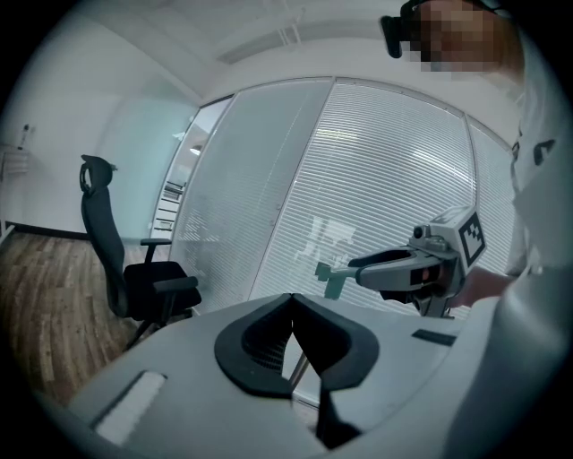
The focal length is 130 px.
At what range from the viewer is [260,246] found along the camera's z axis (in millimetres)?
823

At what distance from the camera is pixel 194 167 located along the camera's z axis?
124.6cm

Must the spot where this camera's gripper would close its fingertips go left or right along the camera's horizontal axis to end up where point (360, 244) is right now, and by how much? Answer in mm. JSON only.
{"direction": "right", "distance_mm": 354}

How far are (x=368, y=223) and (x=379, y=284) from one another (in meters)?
0.578

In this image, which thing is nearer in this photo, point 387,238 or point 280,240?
point 387,238

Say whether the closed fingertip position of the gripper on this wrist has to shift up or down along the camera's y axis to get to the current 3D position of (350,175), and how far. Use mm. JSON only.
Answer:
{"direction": "up", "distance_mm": 336}

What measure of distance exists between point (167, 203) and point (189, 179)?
1373mm

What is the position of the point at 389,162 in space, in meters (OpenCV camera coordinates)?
(0.563, -0.353, 0.596)

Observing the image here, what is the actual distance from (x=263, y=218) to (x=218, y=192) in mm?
523

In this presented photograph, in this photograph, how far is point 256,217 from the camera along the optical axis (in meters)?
0.862

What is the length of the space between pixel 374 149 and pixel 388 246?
54.0 cm

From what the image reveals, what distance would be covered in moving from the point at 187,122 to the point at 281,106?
1835mm

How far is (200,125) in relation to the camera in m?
1.808

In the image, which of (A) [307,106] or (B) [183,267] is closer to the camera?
(A) [307,106]

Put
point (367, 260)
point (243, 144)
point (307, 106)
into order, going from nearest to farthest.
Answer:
point (367, 260) < point (307, 106) < point (243, 144)

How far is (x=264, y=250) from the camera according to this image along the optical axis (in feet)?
2.657

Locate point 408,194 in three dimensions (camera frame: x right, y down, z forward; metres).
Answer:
(0.625, -0.170, 0.549)

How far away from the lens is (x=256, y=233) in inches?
33.33

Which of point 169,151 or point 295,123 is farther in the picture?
point 169,151

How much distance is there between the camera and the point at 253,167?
3.041ft

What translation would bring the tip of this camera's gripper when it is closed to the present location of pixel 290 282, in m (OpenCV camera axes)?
(0.013, 0.256, 0.612)

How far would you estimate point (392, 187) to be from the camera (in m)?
0.583

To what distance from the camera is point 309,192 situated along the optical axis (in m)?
0.747

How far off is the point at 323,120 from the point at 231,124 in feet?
3.089

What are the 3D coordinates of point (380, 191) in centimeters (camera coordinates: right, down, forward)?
(48.0, -18.4, 60.7)

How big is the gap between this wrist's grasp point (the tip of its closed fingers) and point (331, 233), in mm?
608

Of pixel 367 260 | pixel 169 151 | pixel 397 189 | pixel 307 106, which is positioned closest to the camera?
pixel 367 260
